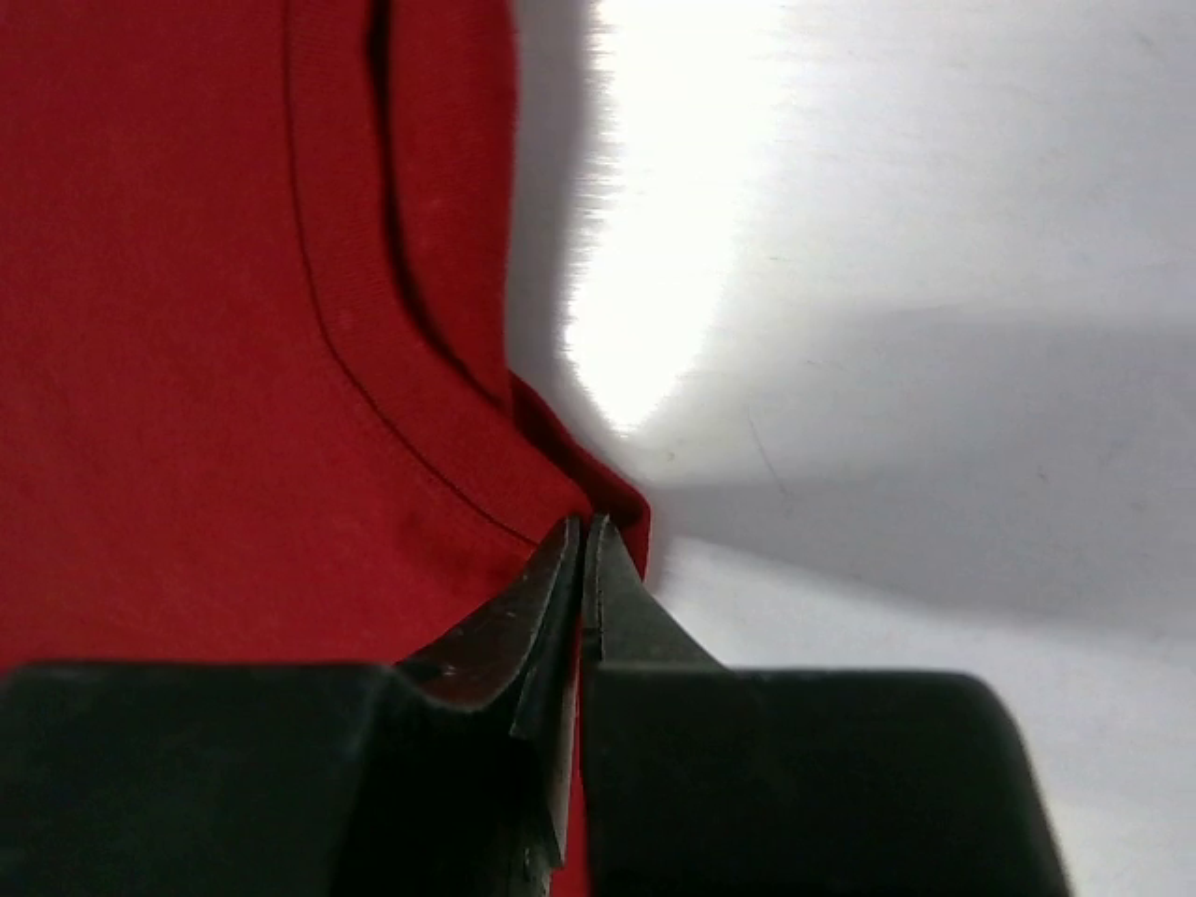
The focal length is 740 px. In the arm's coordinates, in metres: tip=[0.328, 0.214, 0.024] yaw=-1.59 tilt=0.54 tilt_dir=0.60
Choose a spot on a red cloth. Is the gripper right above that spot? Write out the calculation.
Red cloth: at (275, 453)
Going straight down, the gripper lands at: (604, 511)
Offset right in the picture ≈ -0.085 m
Offset up in the picture ≈ 0.002 m
Picture right, in the arm's axes = (cos(yaw), sin(yaw)) = (cos(-1.59), sin(-1.59)) = (-0.019, -1.000)
Picture up, in the arm's axes = (-sin(yaw), cos(yaw)) = (1.000, -0.019)
Move = offset right × picture right + offset up × picture up = -0.085 × (-0.019, -1.000) + 0.002 × (1.000, -0.019) = (0.004, 0.085) m
New position = tip + move = (0.328, 0.214) + (0.004, 0.085) = (0.332, 0.299) m
Length of the move = √(0.004² + 0.085²) = 0.085 m
Lined up (within 0.02 m)? 0.085 ≥ 0.02, so no
